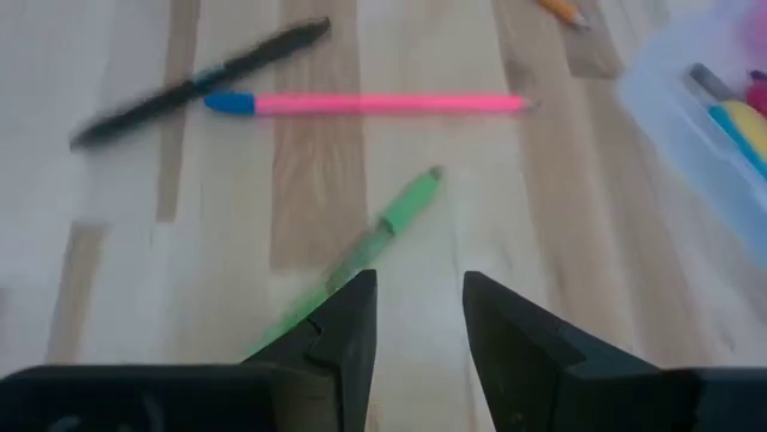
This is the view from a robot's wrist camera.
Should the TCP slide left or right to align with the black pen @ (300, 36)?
Left, that's it.
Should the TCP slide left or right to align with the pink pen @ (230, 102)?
Left, that's it.
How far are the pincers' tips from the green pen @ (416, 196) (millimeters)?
About 88 mm straight-line.
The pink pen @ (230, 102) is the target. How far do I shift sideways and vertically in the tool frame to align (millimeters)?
It's 88 mm left and 42 mm up.
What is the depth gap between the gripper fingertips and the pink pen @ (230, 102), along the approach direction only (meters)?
Still 0.107 m.
